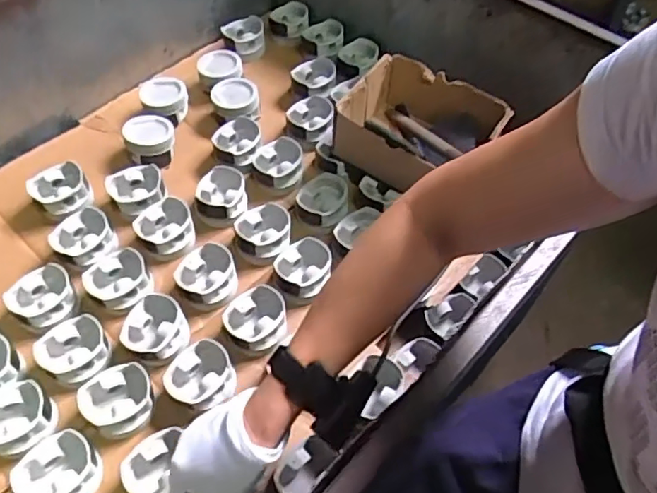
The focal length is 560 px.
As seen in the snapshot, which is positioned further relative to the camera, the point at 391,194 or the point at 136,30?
the point at 136,30

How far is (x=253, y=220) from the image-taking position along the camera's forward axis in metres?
0.773

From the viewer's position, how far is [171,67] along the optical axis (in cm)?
102.0

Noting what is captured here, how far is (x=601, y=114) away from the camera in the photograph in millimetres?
298

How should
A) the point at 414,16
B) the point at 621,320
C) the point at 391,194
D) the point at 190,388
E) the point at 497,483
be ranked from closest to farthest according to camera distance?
1. the point at 497,483
2. the point at 190,388
3. the point at 391,194
4. the point at 414,16
5. the point at 621,320

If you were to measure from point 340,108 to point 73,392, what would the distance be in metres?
0.496

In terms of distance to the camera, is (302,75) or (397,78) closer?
(397,78)

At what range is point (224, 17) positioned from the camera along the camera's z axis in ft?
3.341

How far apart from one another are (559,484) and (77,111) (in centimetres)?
88.2

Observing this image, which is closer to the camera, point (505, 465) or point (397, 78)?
point (505, 465)

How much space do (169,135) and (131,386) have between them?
389 millimetres

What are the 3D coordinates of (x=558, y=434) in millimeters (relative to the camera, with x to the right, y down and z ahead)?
(180, 147, 440)

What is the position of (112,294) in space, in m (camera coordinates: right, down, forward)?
(-0.279, 0.062, 0.727)

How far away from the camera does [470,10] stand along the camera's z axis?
0.812 meters

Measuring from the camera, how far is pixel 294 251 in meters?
0.743

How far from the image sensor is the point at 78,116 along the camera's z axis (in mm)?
942

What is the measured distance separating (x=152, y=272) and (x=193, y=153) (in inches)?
9.38

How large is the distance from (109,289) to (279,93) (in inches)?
17.98

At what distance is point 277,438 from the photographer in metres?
0.459

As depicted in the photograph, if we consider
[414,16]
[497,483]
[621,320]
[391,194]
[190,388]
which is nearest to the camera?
[497,483]

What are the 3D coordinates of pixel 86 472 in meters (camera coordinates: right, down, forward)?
(-0.253, 0.237, 0.589)

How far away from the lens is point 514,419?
496 mm

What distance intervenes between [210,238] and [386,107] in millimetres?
341
